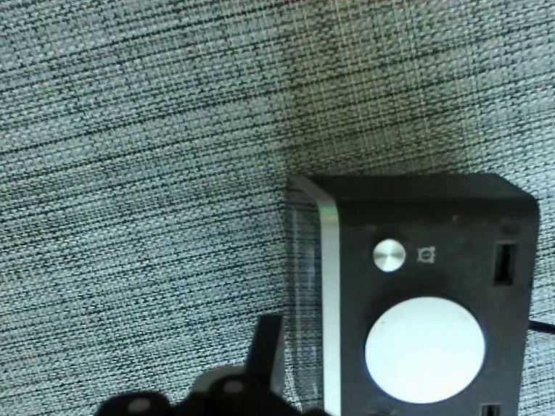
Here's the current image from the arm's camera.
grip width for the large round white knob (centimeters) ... 4
